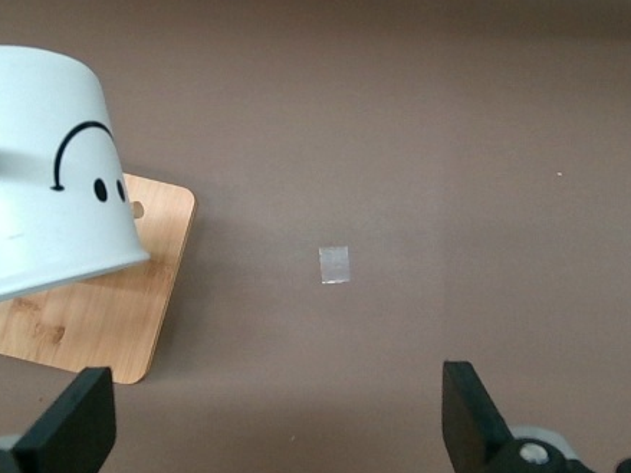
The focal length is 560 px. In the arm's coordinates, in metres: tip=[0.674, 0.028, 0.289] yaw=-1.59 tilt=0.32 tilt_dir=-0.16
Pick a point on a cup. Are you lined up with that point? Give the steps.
Cup: pixel (6, 196)
Where the gripper would land: (290, 326)
Offset right in the image ≈ -0.092 m
Offset up in the image ≈ 0.057 m
Image right, in the arm's axes = (cos(yaw), sin(yaw)) = (cos(-1.59), sin(-1.59)) = (-0.019, -1.000)
Image up, in the arm's axes = (-sin(yaw), cos(yaw)) = (1.000, -0.019)
Move = offset right × image right + offset up × image up = -0.092 × (-0.019, -1.000) + 0.057 × (1.000, -0.019) = (0.059, 0.091) m
Goal = tip + move = (0.674, 0.028) + (0.059, 0.091) = (0.733, 0.119) m
Length of the move = √(0.059² + 0.091²) = 0.108 m
Lined up (within 0.02 m)? 0.108 ≥ 0.02, so no
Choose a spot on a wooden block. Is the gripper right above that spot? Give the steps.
Wooden block: pixel (99, 321)
Where the gripper would land: (290, 326)
Offset right in the image ≈ -0.150 m
Offset up in the image ≈ 0.008 m
Image right, in the arm's axes = (cos(yaw), sin(yaw)) = (cos(-1.59), sin(-1.59)) = (-0.019, -1.000)
Image up, in the arm's axes = (-sin(yaw), cos(yaw)) = (1.000, -0.019)
Move = offset right × image right + offset up × image up = -0.150 × (-0.019, -1.000) + 0.008 × (1.000, -0.019) = (0.011, 0.150) m
Goal = tip + move = (0.674, 0.028) + (0.011, 0.150) = (0.685, 0.178) m
Length of the move = √(0.011² + 0.150²) = 0.150 m
Lined up (within 0.02 m)? 0.150 ≥ 0.02, so no
